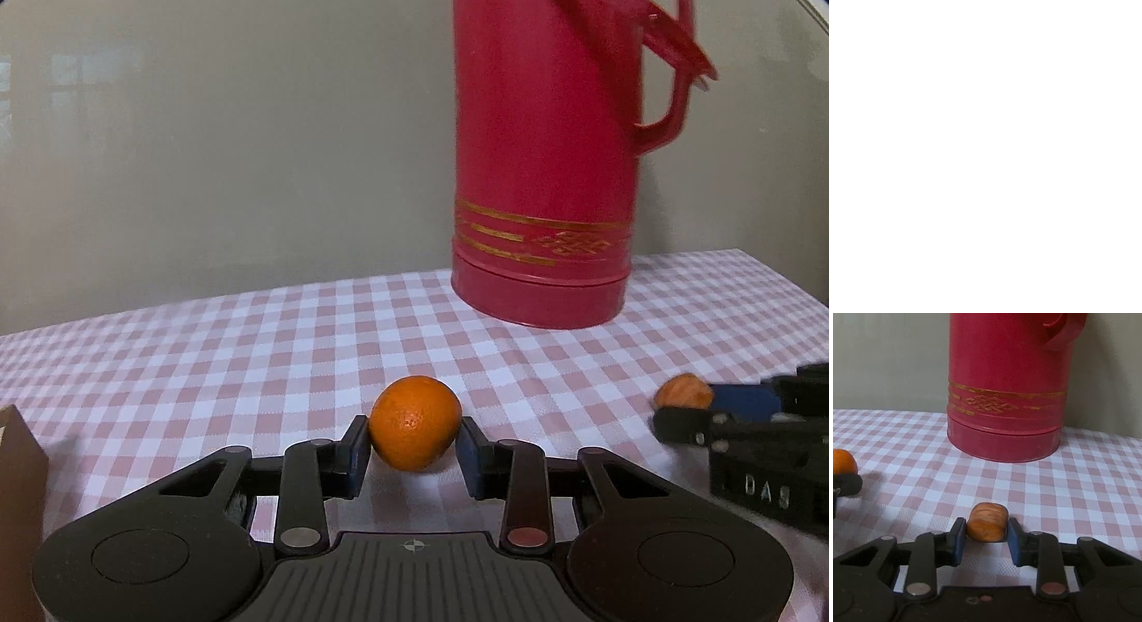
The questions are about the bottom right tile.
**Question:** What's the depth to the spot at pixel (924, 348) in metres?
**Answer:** 0.334m.

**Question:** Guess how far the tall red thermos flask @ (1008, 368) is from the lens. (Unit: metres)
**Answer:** 0.199m.

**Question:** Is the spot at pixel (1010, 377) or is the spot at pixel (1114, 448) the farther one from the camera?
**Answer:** The spot at pixel (1114, 448).

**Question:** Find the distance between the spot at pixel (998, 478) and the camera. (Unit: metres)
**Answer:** 0.226m.

